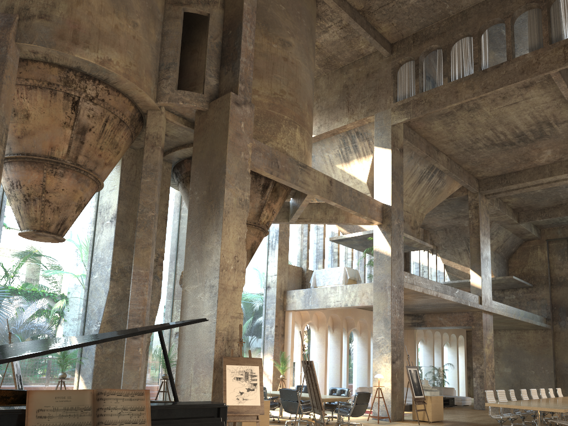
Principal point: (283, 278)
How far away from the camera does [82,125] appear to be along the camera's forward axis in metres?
8.82

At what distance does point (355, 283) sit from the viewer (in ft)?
55.7

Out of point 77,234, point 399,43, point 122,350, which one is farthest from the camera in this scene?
point 77,234

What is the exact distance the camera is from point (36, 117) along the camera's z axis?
8.48m

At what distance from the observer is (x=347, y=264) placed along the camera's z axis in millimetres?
20691

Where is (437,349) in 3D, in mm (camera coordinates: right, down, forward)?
(8129, 3710, 25743)

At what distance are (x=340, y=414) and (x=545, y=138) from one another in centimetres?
1220

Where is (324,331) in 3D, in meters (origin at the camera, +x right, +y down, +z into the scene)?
(1.53, 2.02, 18.58)

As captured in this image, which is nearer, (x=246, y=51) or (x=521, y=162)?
(x=246, y=51)

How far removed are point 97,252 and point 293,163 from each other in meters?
5.11

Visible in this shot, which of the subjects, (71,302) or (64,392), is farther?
(71,302)

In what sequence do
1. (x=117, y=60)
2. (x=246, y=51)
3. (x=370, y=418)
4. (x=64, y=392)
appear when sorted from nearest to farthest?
(x=64, y=392) < (x=117, y=60) < (x=246, y=51) < (x=370, y=418)

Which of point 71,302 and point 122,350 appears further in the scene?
point 71,302

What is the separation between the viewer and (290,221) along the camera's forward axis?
14695 mm

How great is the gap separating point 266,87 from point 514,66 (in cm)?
651

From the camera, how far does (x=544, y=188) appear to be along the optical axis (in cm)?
2108

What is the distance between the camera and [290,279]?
706 inches

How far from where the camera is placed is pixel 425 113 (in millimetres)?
14198

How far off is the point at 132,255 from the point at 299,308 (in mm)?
7058

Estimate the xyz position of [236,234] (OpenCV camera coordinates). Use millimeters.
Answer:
(-874, -811, 8983)

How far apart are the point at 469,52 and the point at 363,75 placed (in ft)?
11.3

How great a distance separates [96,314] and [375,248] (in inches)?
317

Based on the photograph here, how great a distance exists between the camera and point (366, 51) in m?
15.8
